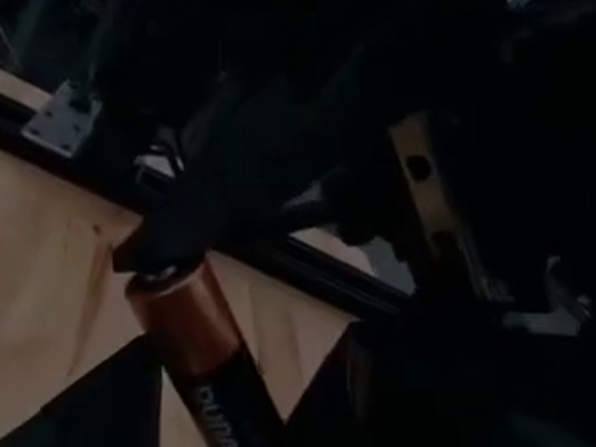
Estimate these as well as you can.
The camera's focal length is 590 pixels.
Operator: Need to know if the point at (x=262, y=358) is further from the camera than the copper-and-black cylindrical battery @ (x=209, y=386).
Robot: Yes.
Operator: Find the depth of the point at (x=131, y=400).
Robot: Roughly 7.3 centimetres.
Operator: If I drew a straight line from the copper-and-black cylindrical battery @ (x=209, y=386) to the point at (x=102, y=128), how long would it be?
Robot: Roughly 48.0 centimetres.
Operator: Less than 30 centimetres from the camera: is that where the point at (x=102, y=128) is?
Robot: No.
